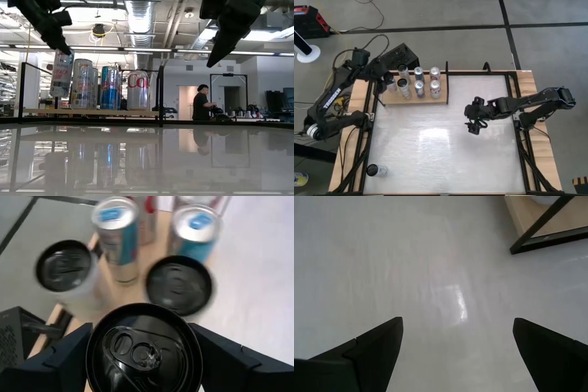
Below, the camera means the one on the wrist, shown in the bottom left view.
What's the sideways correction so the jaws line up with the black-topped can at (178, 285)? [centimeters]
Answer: 3.4 cm right
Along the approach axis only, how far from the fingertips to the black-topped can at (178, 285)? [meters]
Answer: 0.047 m
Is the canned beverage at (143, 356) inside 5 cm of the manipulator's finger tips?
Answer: yes
